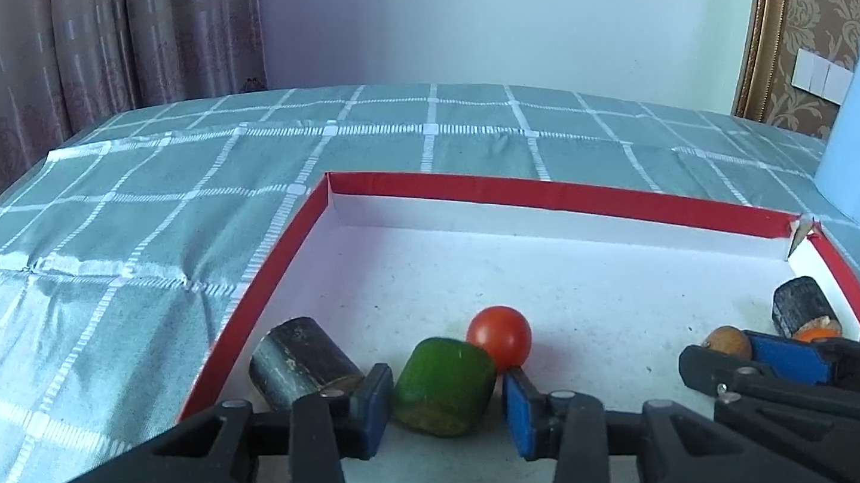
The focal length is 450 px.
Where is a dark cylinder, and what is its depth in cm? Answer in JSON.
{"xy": [298, 361], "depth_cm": 14.0}
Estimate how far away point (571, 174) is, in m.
0.330
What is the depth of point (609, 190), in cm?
24.1
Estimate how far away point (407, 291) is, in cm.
21.7
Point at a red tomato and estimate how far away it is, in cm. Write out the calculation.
Position in the image: (497, 329)
Opposite edges: (478, 313), (526, 358)
Span in pixels = sqrt((526 - 478)**2 + (358 - 313)**2) = 66 px
Actual span ~ 2.6 cm
Depth = focal length * actual span / span in pixels = 450 * 2.6 / 66 = 17.7 cm
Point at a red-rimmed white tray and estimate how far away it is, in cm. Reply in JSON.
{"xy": [617, 280], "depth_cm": 22.7}
